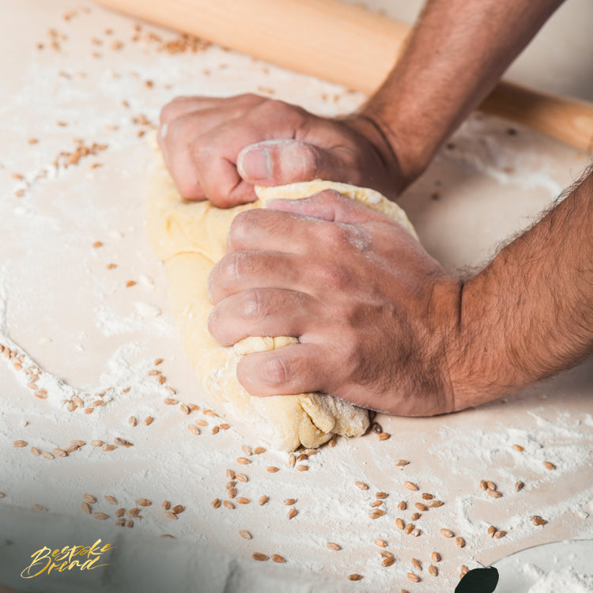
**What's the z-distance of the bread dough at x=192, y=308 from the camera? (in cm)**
53.8 cm.

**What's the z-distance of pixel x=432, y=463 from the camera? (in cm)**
50.8 cm.

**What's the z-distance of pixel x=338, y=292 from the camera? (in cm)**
50.5 cm.

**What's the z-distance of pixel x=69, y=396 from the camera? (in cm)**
51.7 cm.

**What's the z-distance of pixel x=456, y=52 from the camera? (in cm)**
64.0 cm.

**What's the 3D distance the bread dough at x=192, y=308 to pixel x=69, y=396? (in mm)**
76 mm.

